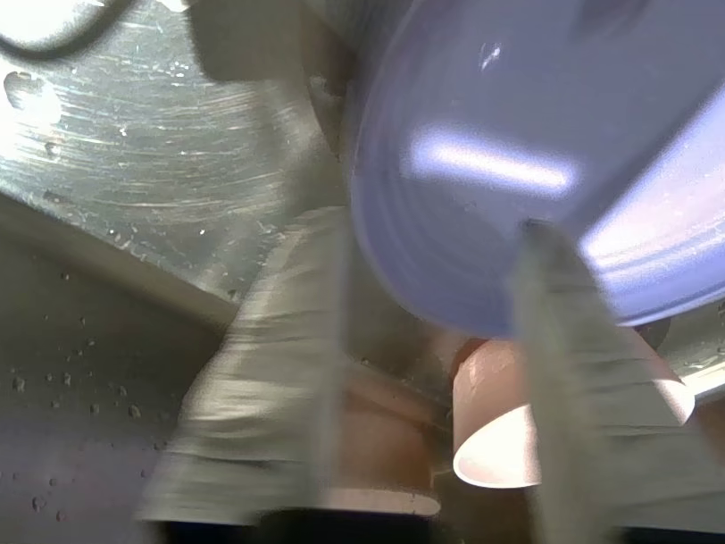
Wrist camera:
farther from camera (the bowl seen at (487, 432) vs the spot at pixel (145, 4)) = bowl seen at (487, 432)
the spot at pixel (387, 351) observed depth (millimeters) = 268
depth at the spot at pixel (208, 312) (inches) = 9
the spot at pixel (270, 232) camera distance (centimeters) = 20
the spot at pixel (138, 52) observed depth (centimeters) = 15
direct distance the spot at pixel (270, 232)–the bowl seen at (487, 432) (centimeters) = 14
